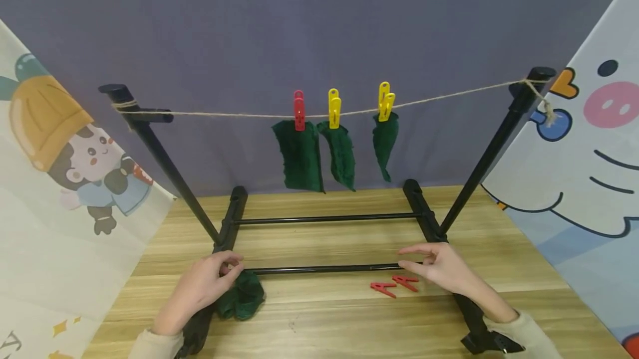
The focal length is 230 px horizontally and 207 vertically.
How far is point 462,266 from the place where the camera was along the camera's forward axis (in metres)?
0.389

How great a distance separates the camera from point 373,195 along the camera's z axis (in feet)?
2.449

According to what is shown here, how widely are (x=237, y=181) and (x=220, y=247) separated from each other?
0.779 ft

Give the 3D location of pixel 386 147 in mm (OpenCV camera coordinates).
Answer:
(105, -55, 353)

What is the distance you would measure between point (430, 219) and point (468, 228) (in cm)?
12.5

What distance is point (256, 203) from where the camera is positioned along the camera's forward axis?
0.718 metres

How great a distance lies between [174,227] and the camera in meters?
0.675

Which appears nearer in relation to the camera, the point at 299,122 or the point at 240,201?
the point at 299,122

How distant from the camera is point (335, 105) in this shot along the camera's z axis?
0.979ft

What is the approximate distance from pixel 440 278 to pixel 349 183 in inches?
9.08

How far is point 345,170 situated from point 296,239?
1.081 ft

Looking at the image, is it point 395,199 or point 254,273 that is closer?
point 254,273

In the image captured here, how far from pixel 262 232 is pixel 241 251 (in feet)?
0.258

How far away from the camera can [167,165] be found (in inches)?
14.85

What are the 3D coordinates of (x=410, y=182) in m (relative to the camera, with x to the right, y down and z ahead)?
(0.293, 0.010, 0.729)

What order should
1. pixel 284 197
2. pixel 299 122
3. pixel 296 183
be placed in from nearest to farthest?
pixel 299 122 → pixel 296 183 → pixel 284 197

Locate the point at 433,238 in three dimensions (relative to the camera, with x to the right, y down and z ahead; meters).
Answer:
(0.294, 0.166, 0.590)

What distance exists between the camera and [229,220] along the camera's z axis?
0.633 m

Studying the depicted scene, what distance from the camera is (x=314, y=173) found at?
0.387 meters

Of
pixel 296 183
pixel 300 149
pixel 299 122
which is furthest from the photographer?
pixel 296 183

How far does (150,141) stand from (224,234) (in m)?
0.330

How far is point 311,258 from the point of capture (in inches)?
22.95

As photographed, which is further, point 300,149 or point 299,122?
point 300,149
